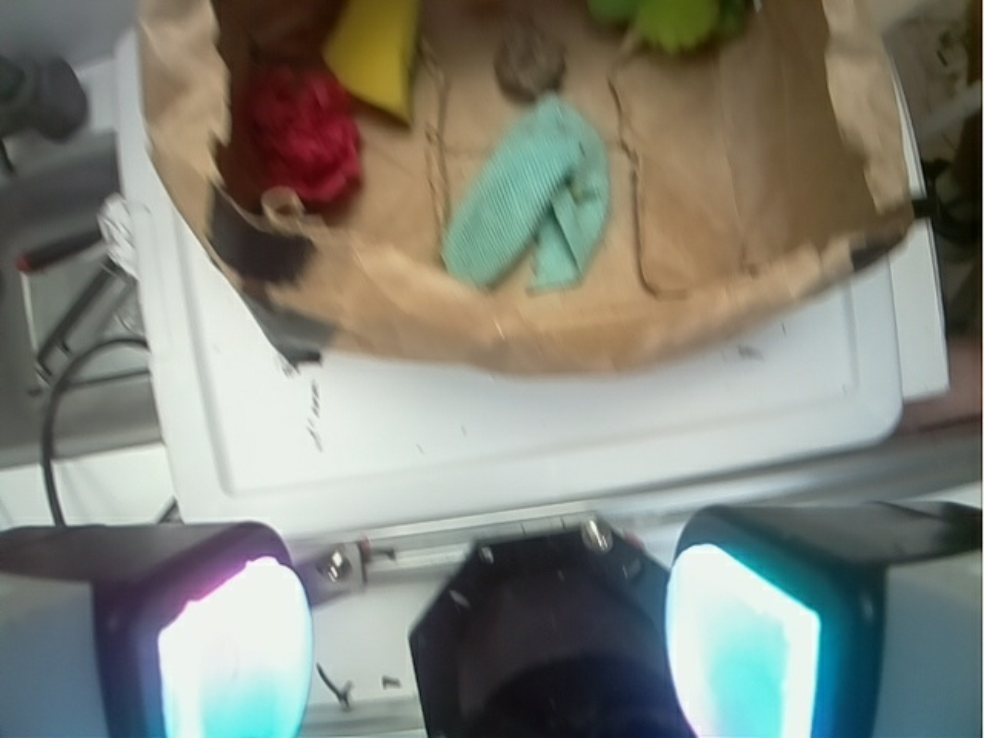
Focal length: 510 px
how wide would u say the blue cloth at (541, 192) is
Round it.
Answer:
roughly 7 centimetres
